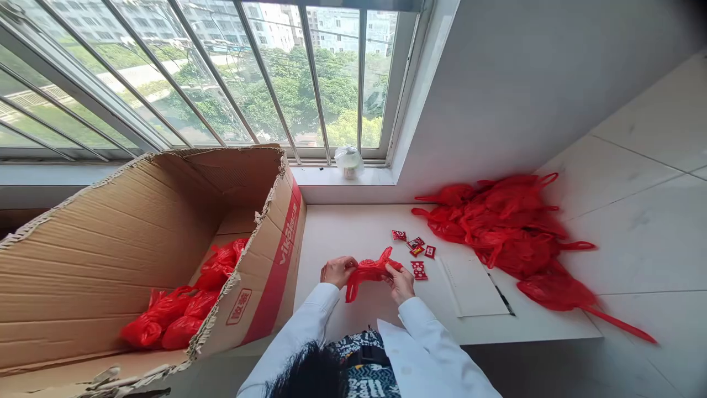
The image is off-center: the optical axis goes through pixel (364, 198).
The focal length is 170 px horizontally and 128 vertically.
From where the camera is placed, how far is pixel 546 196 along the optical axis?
0.601 m

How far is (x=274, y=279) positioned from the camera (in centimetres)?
38.0

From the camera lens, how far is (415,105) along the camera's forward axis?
0.512 m

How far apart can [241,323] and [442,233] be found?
647 millimetres

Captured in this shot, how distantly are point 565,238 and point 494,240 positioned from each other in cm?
23.8

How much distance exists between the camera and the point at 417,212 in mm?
774

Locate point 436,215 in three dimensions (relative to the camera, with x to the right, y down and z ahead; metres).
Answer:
(0.288, 0.089, 0.697)

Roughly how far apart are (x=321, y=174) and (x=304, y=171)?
0.076 metres

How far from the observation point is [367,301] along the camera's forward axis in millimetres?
618

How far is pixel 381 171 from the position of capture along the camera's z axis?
76.4 cm

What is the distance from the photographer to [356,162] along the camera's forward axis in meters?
0.643

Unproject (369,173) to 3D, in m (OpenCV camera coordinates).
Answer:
(0.023, -0.146, 0.764)

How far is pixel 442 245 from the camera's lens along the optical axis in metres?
0.675

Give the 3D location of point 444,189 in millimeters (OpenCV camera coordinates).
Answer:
(326, -52, 710)

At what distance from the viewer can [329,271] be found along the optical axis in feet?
1.319
